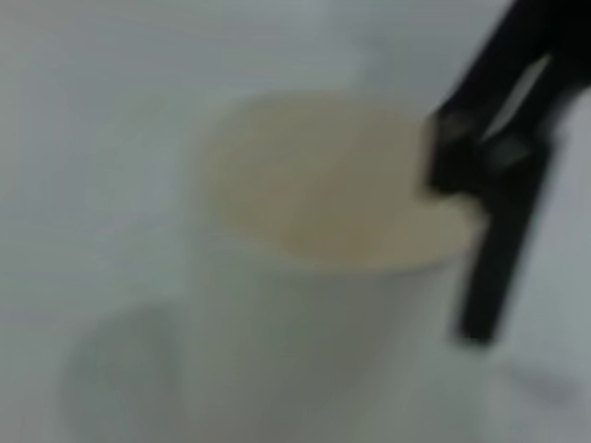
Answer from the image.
Point <339, 49> is more remote from the camera than point <496, 426> by 0.16 m.
Point <12, 255> is more remote from the camera than point <205, 354> by 0.08 m.
Point <105, 6> is more remote from the camera than point <135, 274> by 0.13 m.
Measured from the camera, point <312, 22> is 0.50 m away.
